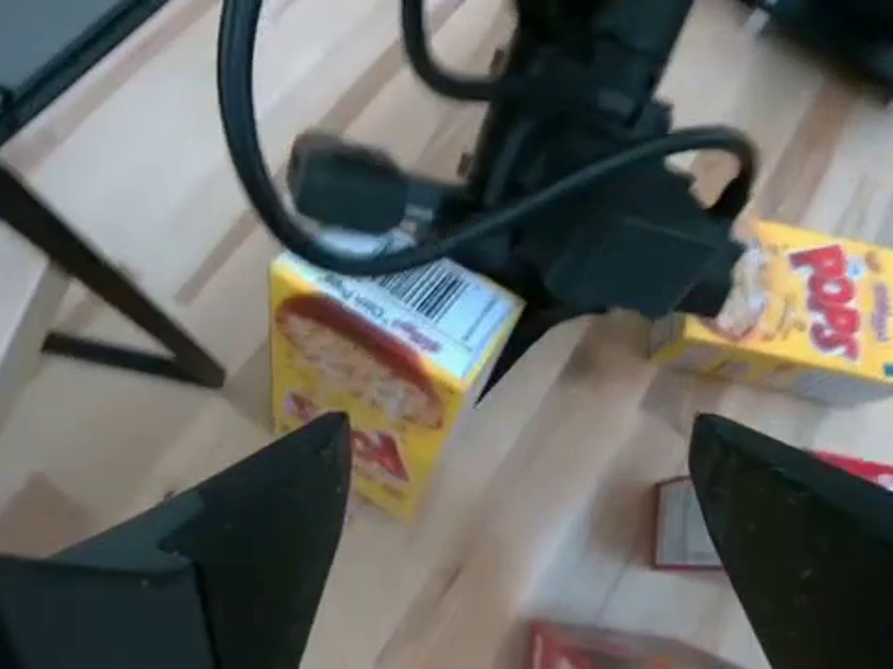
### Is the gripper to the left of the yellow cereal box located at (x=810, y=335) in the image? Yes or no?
Yes.

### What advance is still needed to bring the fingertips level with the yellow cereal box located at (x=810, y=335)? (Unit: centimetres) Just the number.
17.3

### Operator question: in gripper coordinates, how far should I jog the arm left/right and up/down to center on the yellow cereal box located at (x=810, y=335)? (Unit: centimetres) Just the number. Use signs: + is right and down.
(15.3, 4.4)

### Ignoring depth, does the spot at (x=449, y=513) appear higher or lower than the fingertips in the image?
Lower.

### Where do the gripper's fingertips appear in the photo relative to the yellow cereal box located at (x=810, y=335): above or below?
Below.

